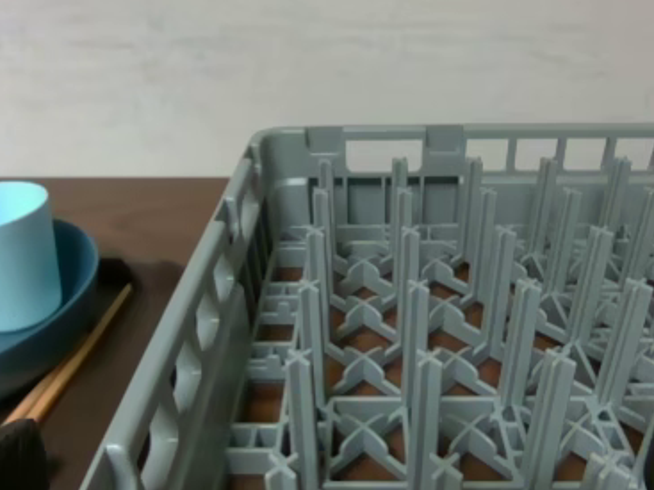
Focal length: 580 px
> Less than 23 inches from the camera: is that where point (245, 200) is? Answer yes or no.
yes
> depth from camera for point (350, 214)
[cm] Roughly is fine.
Point (350, 214) sits about 46 centimeters away.
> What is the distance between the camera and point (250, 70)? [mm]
Approximately 572 millimeters.
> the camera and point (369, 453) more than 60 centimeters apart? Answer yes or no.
no
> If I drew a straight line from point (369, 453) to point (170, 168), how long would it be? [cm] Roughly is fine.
roughly 43 centimeters
